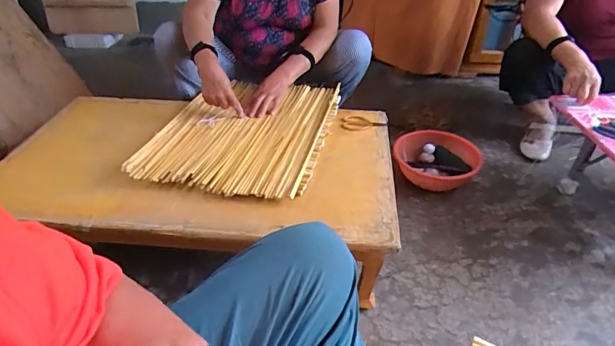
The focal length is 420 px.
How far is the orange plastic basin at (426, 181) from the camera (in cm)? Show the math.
Edge pixels: (394, 159), (483, 159)
Physical size ≈ 29.6 cm
Size in pixels = 483 - 394 = 89 px
Distance = focal length * physical size / size in pixels = 420 * 29.6 / 89 = 139.7 cm
